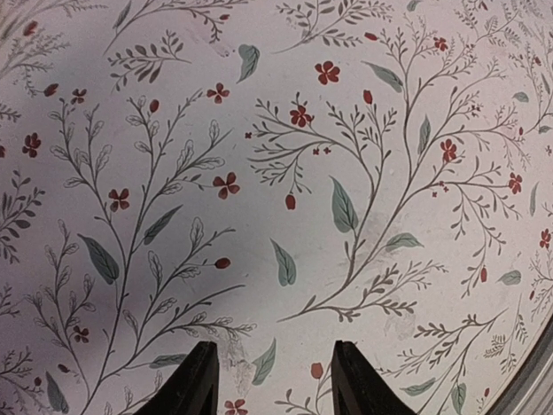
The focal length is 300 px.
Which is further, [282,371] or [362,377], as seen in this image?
[282,371]

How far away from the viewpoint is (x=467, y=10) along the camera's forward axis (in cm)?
19.4

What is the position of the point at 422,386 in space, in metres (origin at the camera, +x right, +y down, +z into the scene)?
(0.100, 0.123, 0.166)

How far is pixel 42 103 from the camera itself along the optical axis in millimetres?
152

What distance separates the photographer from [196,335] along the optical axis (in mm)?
154

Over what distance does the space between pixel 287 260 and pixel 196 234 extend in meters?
0.051

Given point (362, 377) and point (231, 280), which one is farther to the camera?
point (231, 280)

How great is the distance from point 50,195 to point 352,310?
19.5 cm

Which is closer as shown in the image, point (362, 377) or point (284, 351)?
point (362, 377)

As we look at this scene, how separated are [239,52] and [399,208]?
136mm

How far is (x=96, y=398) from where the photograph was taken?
5.63 inches

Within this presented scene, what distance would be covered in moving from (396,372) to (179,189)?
0.175m

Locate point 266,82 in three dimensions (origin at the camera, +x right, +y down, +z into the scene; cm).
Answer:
(-0.6, -7.4, 16.8)

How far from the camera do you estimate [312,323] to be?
161mm

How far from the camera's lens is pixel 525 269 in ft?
0.595

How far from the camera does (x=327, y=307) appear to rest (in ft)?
0.534

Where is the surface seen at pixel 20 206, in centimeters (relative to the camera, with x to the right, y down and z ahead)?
(-16.4, 0.0, 14.6)

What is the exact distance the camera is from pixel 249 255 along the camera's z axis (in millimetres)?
160

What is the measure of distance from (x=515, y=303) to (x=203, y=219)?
0.783 feet

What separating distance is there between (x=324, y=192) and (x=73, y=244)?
15.1 cm

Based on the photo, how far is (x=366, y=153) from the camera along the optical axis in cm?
17.2
